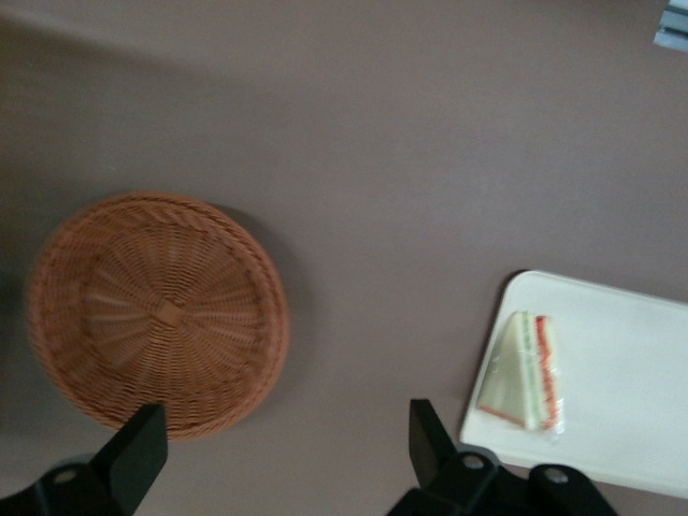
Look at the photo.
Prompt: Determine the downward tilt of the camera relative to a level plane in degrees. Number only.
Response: 81

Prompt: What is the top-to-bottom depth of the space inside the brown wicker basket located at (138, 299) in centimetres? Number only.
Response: 4.7

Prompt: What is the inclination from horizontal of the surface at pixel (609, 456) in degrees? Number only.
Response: 0

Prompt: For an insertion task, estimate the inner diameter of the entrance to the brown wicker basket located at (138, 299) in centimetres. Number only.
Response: 27.2

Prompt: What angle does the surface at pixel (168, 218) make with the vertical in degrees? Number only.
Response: 32

